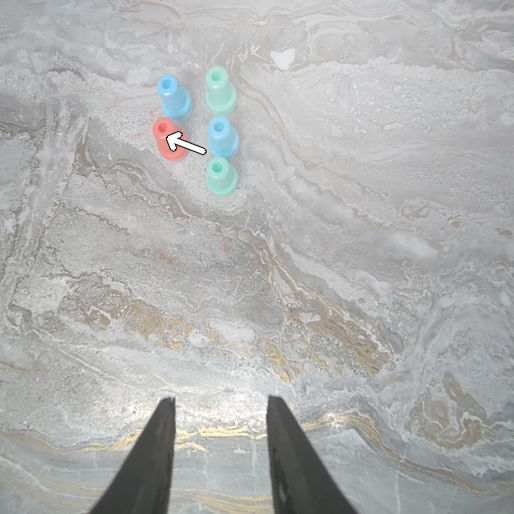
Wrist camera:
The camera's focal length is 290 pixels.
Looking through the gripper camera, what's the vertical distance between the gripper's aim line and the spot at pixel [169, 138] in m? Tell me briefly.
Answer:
It's 0.061 meters up.
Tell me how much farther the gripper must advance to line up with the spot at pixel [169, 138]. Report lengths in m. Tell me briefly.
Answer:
0.171 meters ahead.
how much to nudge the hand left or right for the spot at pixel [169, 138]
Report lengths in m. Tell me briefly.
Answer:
0.044 meters left or so.
